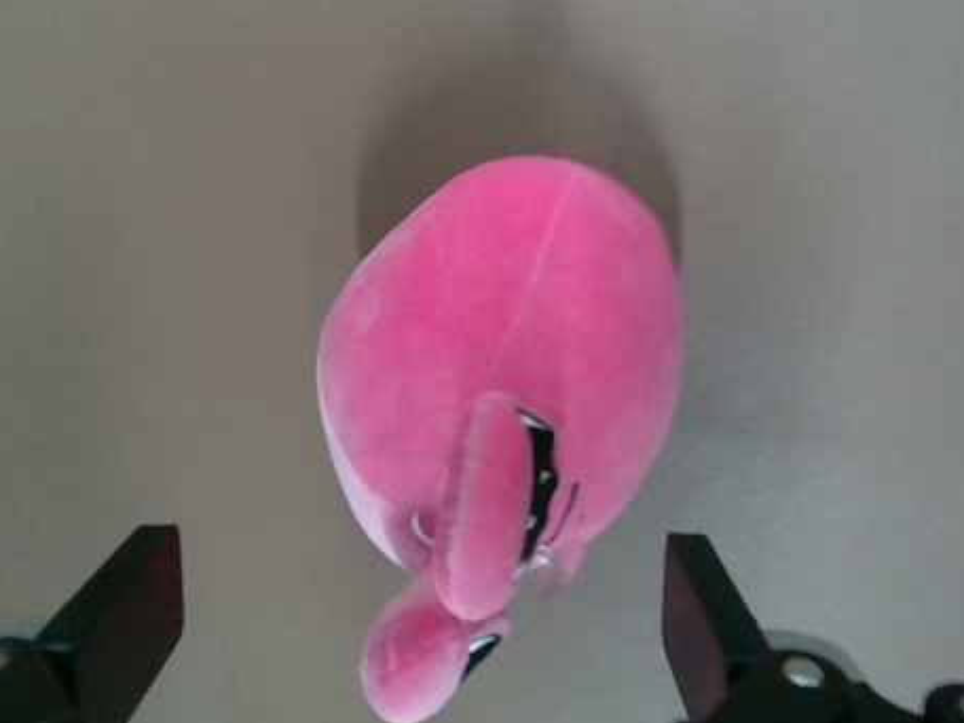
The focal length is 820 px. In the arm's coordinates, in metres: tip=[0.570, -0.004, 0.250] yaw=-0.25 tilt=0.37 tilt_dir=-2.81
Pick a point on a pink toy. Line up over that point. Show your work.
Pink toy: pixel (499, 347)
Going straight down, the gripper lands at: (520, 419)
Gap right in the image ≈ -0.016 m
Gap up in the image ≈ 0.006 m
Image right, in the arm's axes = (cos(yaw), sin(yaw)) = (cos(-0.25), sin(-0.25)) = (0.969, -0.247)
Image up, in the arm's axes = (-sin(yaw), cos(yaw)) = (0.247, 0.969)
Move = gap right * image right + gap up * image up = -0.016 * (0.969, -0.247) + 0.006 * (0.247, 0.969) = (-0.014, 0.010) m
Target = tip + move = (0.570, -0.004) + (-0.014, 0.010) = (0.556, 0.006) m
Distance to move = sqrt((-0.014)^2 + 0.010^2) = 0.017 m
Lined up before moving (within 0.02 m)? 0.017 < 0.02, so yes
